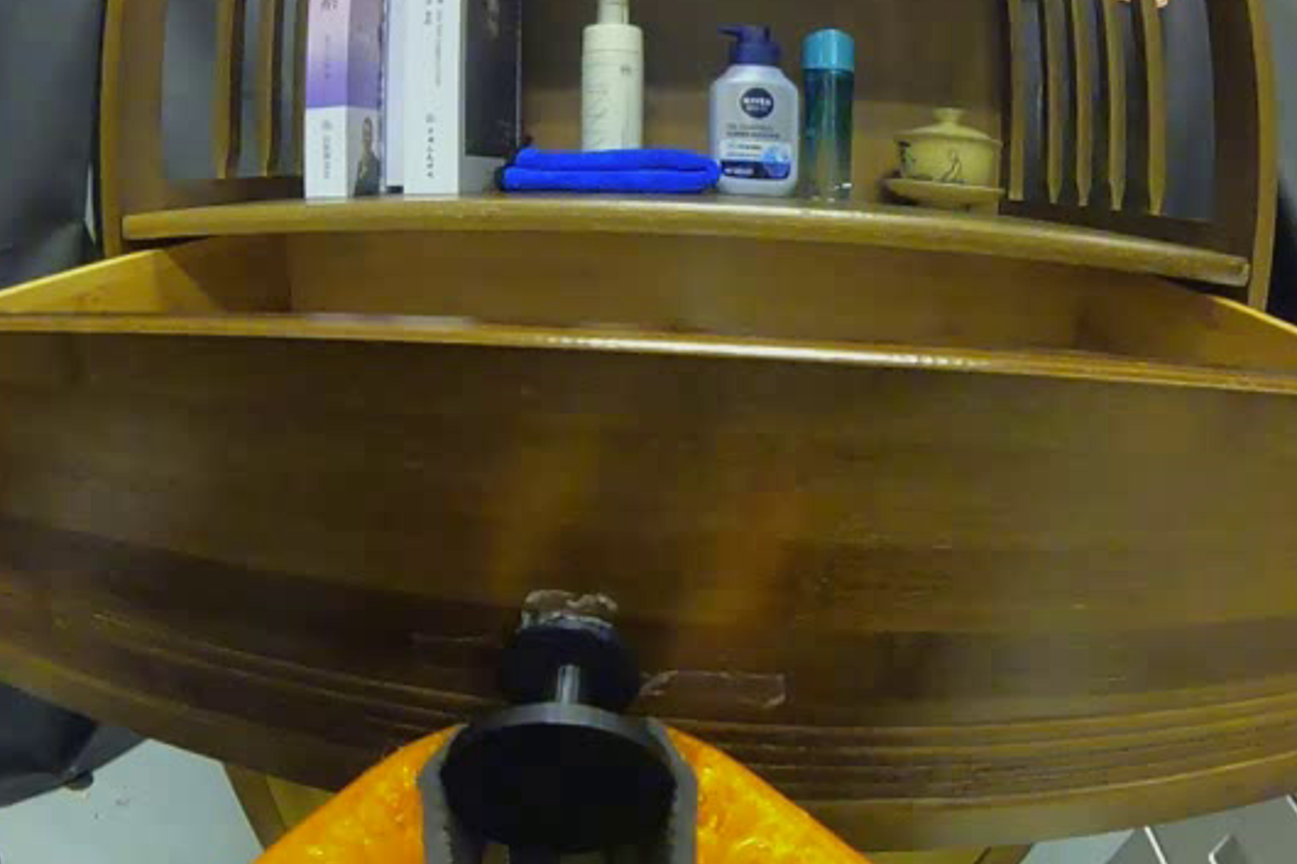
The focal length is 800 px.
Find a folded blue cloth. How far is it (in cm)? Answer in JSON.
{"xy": [610, 170], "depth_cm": 47.4}
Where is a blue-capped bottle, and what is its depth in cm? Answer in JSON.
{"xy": [750, 121], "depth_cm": 49.7}
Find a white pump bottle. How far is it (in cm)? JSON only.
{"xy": [613, 67], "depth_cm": 50.2}
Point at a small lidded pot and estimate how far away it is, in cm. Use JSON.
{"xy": [948, 157], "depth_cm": 49.0}
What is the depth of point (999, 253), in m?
0.28
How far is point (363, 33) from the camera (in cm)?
42.8
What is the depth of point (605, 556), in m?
0.15
